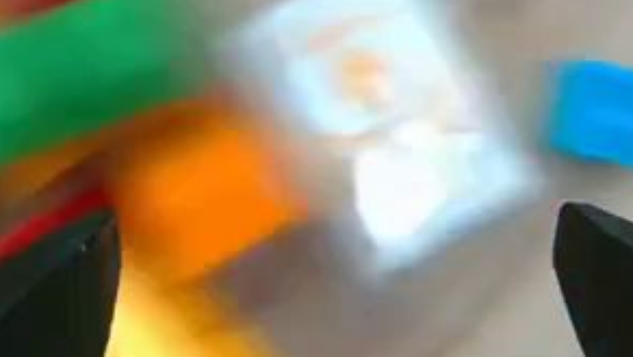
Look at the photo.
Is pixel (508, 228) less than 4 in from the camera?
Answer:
No.
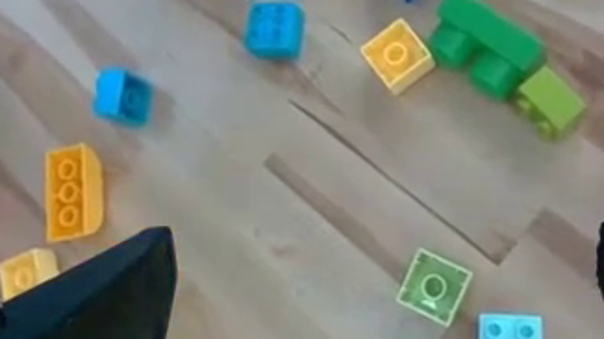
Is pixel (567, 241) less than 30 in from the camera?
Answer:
Yes.
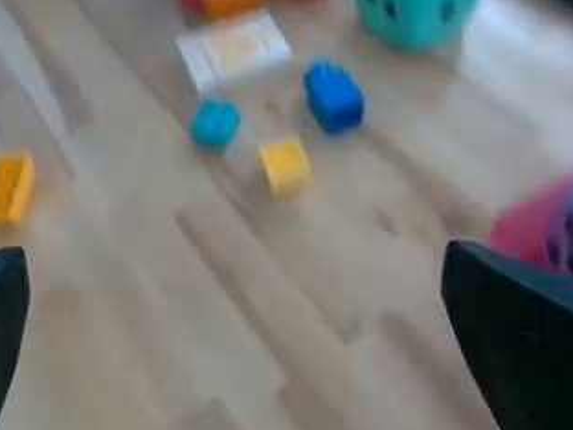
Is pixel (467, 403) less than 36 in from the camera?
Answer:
Yes.
